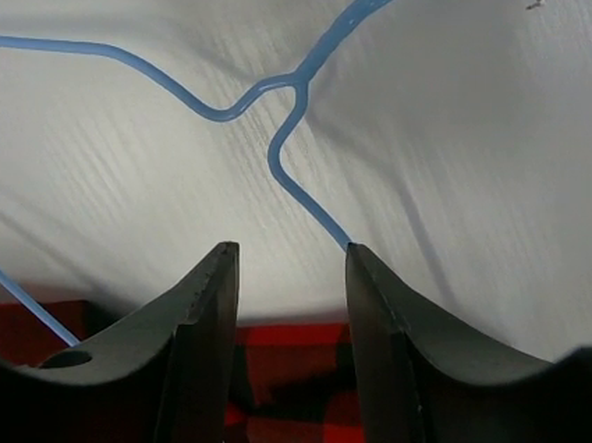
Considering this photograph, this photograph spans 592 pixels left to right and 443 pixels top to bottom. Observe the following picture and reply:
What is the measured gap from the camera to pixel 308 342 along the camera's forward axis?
20.9cm

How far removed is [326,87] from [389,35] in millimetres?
25

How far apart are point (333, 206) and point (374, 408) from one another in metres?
0.091

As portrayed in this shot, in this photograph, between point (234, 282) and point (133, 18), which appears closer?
point (234, 282)

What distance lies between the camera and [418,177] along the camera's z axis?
180mm

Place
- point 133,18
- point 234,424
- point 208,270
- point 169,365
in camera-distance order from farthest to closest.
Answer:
point 234,424 → point 133,18 → point 208,270 → point 169,365

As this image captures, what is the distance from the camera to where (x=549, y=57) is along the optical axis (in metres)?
0.153

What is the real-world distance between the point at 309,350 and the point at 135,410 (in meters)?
0.150

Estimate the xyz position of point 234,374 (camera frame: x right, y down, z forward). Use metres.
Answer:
(-0.025, 0.061, 0.222)

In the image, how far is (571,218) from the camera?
0.174 metres

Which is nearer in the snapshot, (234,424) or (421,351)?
(421,351)

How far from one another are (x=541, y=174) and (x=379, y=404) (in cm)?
10.3

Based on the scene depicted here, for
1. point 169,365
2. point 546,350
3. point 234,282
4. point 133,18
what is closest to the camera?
point 169,365

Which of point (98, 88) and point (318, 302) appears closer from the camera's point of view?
point (98, 88)

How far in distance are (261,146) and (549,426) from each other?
0.506 ft

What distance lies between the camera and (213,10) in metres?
0.168

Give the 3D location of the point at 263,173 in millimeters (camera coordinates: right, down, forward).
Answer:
(-11, -17, 192)

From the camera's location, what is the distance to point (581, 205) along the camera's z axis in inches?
6.75

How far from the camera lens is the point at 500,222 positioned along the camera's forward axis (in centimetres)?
18.0

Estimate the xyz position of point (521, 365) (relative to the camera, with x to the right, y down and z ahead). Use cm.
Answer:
(2.9, 1.8, 7.1)

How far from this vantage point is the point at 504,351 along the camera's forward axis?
81 mm

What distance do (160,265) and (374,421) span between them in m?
0.133

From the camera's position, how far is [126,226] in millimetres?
218
